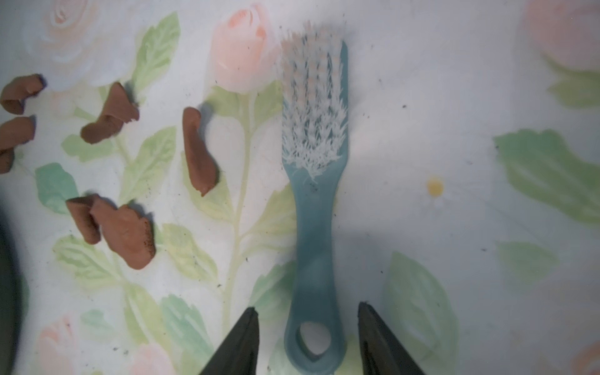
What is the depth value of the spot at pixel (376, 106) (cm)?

10.9

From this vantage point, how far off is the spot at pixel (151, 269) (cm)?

13.2

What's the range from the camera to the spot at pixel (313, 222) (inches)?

4.4

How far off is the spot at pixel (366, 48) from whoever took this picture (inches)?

4.4

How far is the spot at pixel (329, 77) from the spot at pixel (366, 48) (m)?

0.023

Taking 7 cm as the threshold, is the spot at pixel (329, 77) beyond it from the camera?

yes

